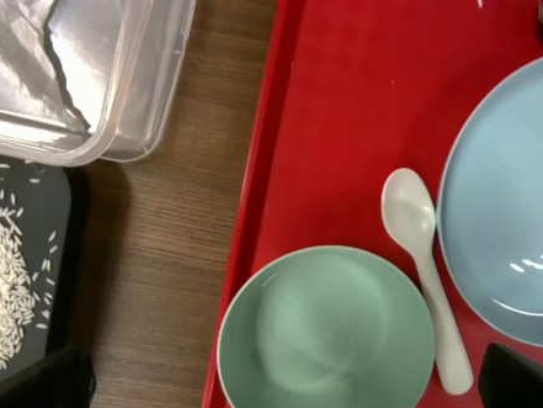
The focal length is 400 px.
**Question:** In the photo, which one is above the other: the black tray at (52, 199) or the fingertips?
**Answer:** the black tray at (52, 199)

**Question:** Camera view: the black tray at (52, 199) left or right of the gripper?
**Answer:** left

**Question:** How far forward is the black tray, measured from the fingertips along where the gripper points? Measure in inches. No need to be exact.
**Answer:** 6 inches

